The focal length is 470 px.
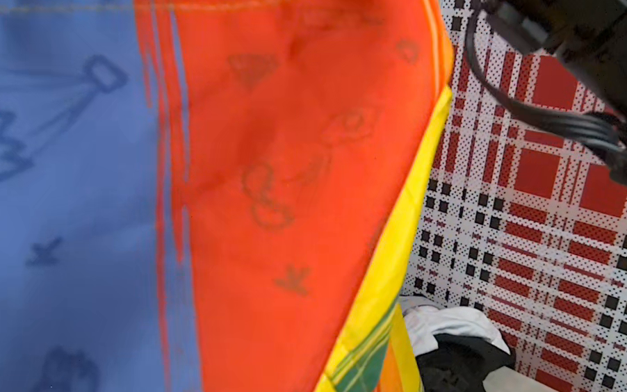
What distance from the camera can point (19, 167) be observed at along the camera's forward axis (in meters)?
0.09

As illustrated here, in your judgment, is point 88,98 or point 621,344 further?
point 621,344

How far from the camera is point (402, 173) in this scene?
101 millimetres

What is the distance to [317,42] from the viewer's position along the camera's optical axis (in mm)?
110

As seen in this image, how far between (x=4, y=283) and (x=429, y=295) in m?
0.93

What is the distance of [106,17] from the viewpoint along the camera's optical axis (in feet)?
0.35

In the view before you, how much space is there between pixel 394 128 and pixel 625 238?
2.461ft

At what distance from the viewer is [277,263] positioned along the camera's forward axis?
0.09 metres

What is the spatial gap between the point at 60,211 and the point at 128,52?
3.3cm

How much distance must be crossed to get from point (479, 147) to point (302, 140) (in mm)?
792

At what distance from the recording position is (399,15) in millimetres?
109

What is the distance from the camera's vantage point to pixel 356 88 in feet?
0.34

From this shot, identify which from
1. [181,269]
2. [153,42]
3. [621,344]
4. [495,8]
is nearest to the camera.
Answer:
[181,269]

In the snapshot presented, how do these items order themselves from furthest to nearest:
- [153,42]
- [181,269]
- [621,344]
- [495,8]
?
1. [621,344]
2. [495,8]
3. [153,42]
4. [181,269]

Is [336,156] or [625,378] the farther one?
[625,378]

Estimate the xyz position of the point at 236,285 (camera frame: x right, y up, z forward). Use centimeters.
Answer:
(-1.3, -1.5, 8.5)

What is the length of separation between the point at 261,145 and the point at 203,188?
0.046ft

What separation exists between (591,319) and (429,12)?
2.612 feet

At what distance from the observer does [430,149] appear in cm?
10.8

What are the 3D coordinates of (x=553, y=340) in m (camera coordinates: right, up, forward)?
(0.438, -0.246, 0.772)

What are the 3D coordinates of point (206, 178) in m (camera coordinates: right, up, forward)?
(-0.019, 0.003, 0.094)

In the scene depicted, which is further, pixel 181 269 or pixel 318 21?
pixel 318 21

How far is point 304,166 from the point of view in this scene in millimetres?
96
